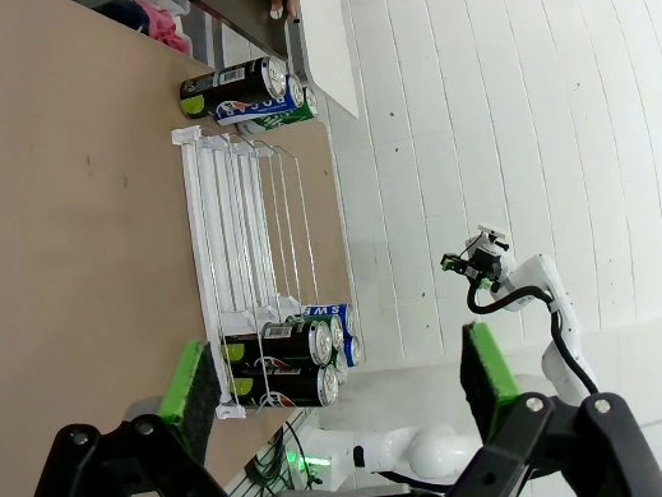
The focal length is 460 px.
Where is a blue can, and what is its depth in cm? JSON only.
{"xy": [230, 113], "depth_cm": 62.5}
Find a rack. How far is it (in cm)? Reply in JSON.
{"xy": [244, 183], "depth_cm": 71.6}
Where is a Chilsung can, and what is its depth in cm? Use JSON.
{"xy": [295, 387], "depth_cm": 53.4}
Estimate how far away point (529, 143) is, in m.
2.008
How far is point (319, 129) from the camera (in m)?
1.167
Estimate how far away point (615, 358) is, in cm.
182.0
